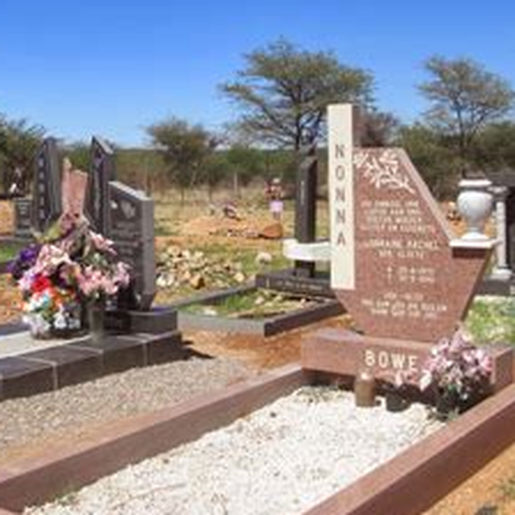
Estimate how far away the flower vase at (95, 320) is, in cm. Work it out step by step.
Opposite edges: (96, 298), (96, 341)
Actual size ≈ 37.8 cm
Size in the image = 341 - 298 = 43 px
Focal length ≈ 880 px
Depth = focal length * actual size / size in the image = 880 * 37.8 / 43 = 773.6 cm
